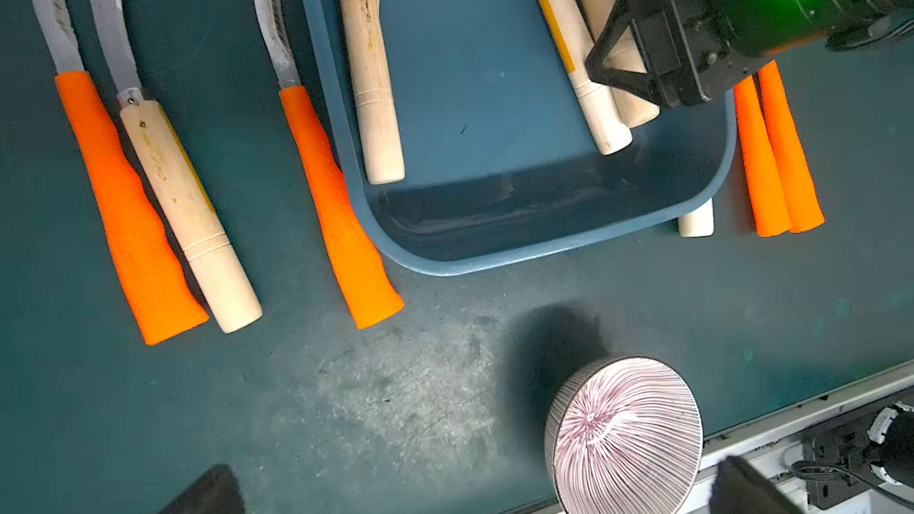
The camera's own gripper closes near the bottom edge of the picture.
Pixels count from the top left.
How much does the wrist need to advance for the fingertips to be even with the wooden handle at pixel 177,187? A rough figure will do. Answer in a sentence.
Counting only the direction the gripper points, the wooden handle at pixel 177,187 is ahead of the jaw tips by 17 centimeters.
Please report the left/right offset of the wooden handle at pixel 177,187 from the gripper. A rough figure will do. Answer in a sentence.
The lateral move that lines the hand up with the wooden handle at pixel 177,187 is 15 centimeters left.
Please estimate how far the orange-handled sickle at pixel 790,156 lies ahead of the gripper tips along its pointing axis. A rough figure will do. Answer in a sentence.
Projected onto the approach axis, the distance from the fingertips to the orange-handled sickle at pixel 790,156 comes to 30 centimeters.
